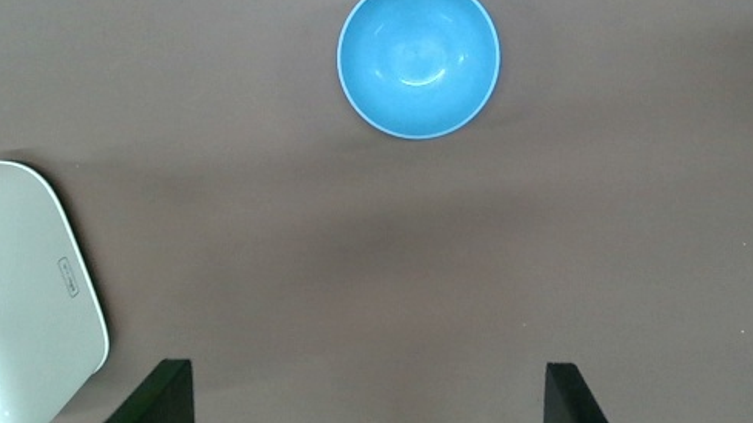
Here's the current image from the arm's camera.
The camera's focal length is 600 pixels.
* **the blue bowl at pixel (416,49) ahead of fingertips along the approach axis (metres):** 0.384
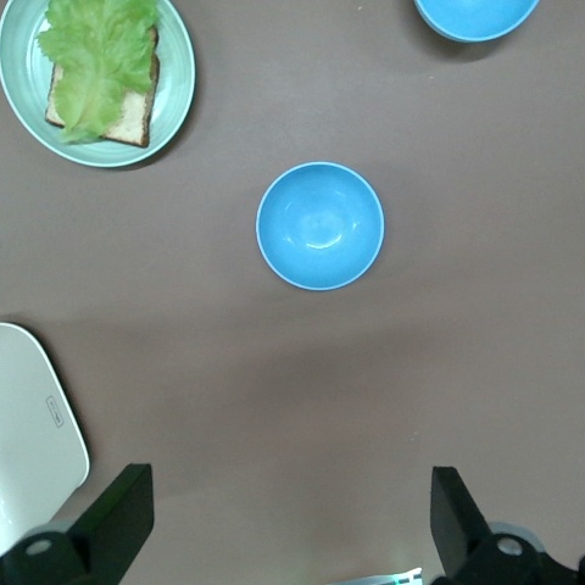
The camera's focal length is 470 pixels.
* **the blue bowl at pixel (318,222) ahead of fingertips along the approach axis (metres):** 0.387
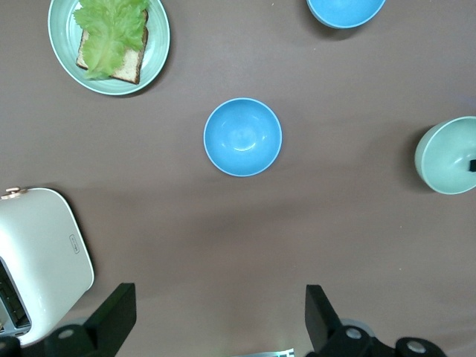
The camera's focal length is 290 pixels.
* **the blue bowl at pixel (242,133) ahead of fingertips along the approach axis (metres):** 0.383
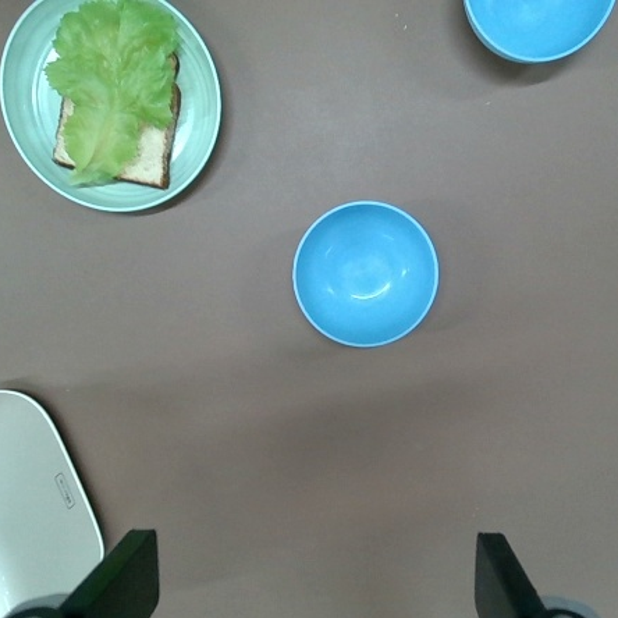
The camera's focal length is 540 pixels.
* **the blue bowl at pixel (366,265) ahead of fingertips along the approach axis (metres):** 0.386
